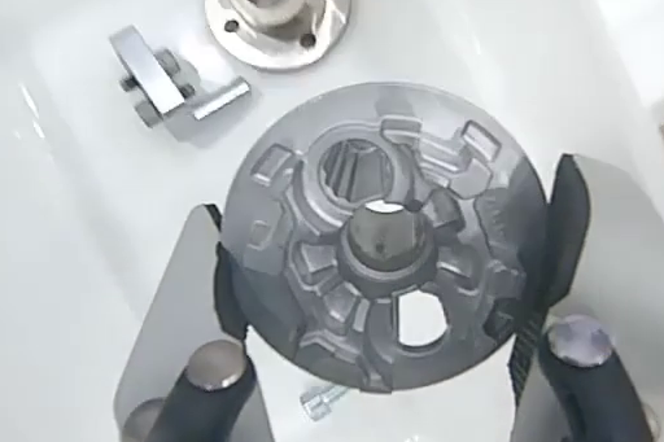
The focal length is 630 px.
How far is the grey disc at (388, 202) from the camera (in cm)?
11.6
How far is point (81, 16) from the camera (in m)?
0.242
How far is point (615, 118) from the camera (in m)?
0.163
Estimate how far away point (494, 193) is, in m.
0.113
